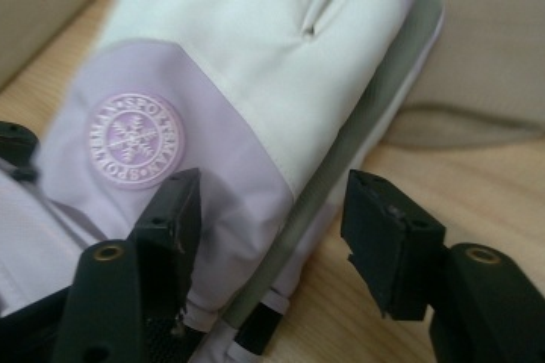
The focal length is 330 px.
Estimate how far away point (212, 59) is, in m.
0.115
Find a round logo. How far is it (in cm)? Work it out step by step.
Location: (133, 139)
Edge pixels: (88, 141), (182, 141)
Size in pixels = 182 - 88 = 94 px
Real size ≈ 3.2 cm
Depth = focal length * real size / size in pixels = 330 * 3.2 / 94 = 11.2 cm
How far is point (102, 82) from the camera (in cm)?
11.4
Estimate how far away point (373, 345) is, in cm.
11.5
